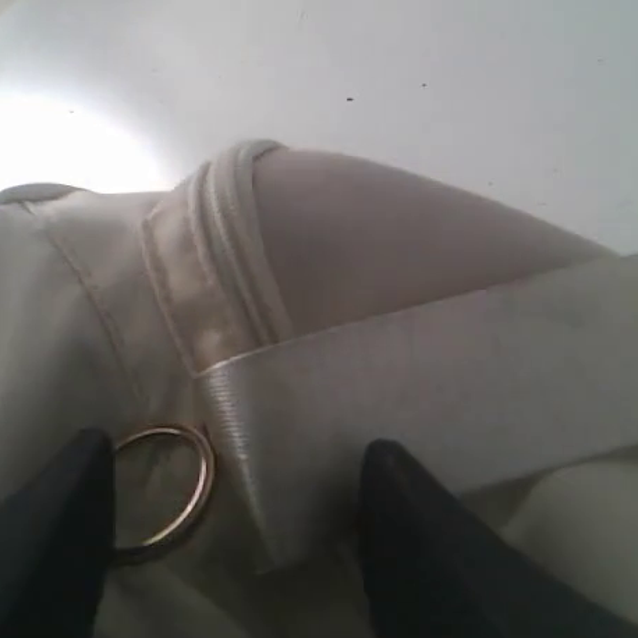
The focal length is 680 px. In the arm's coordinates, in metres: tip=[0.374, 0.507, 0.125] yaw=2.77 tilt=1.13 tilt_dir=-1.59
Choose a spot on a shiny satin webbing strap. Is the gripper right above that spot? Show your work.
Shiny satin webbing strap: at (506, 393)
Where the gripper would land: (262, 501)
Offset right in the image ≈ 0.042 m
Offset up in the image ≈ 0.022 m
Image right, in the arm's axes = (cos(yaw), sin(yaw)) = (cos(2.77), sin(2.77)) = (-0.932, 0.363)
Image up, in the arm's axes = (-sin(yaw), cos(yaw)) = (-0.363, -0.932)
Move = offset right * image right + offset up * image up = 0.042 * (-0.932, 0.363) + 0.022 * (-0.363, -0.932) = (-0.047, -0.005) m
Goal = tip + move = (0.374, 0.507) + (-0.047, -0.005) = (0.327, 0.502) m
Length of the move = sqrt((-0.047)^2 + (-0.005)^2) = 0.047 m
Lined up (within 0.02 m)? 0.047 >= 0.02, so no
